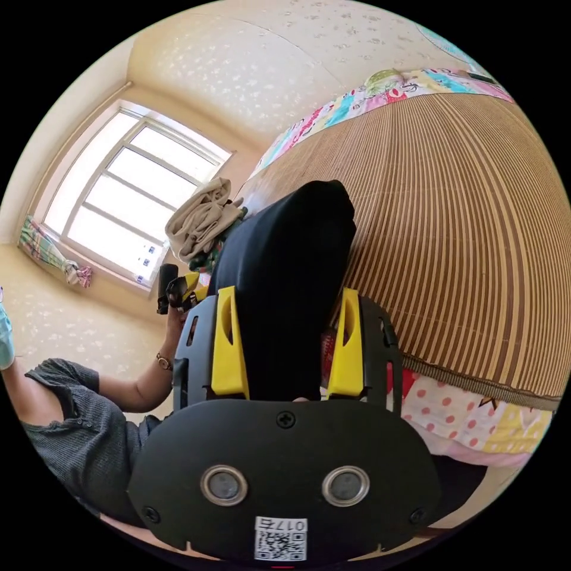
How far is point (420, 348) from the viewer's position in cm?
11.7

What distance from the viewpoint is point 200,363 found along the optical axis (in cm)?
6.7

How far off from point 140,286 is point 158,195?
0.948 meters

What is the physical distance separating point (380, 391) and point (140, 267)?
1.951 meters

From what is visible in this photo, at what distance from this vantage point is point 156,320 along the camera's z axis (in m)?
1.402

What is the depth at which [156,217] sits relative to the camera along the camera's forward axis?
1.281 meters

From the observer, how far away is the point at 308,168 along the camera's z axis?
440mm

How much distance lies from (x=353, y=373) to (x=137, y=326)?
1.848 m

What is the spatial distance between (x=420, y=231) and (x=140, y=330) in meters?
1.895

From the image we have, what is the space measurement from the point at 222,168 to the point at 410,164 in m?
1.833

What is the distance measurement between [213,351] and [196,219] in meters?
0.619

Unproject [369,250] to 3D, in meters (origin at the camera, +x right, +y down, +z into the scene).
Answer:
(0.108, -0.055, 0.198)

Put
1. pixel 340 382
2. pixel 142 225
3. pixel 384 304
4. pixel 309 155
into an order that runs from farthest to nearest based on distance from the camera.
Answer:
pixel 142 225, pixel 309 155, pixel 384 304, pixel 340 382

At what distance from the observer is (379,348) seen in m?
0.073

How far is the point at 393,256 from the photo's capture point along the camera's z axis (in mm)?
172

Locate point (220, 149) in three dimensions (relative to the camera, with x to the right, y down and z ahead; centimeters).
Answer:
(-69.7, -152.7, 132.4)

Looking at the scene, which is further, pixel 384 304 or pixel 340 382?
pixel 384 304

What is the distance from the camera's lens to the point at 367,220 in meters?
0.215

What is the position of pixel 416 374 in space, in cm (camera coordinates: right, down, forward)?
(11.9, 7.5, 11.4)

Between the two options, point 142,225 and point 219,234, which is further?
point 142,225

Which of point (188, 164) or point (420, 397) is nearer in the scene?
point (420, 397)

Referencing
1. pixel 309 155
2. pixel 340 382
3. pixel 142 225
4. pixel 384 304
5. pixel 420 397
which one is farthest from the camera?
pixel 142 225

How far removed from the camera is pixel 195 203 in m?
0.511
